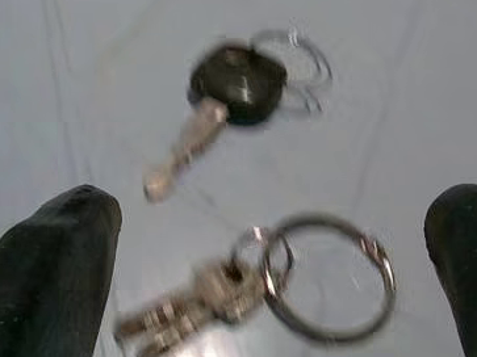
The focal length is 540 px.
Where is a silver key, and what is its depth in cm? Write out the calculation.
Pixel: (224, 293)
Opposite edges: (145, 344), (257, 270)
Span in the image = √((257 − 145)² + (344 − 270)²) = 134 px
Actual span ≈ 4.0 cm
Distance = focal length × actual span / span in the image = 540 × 4.0 / 134 = 16.1 cm
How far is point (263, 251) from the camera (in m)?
0.17
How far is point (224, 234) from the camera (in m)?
0.17
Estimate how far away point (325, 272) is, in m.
0.17
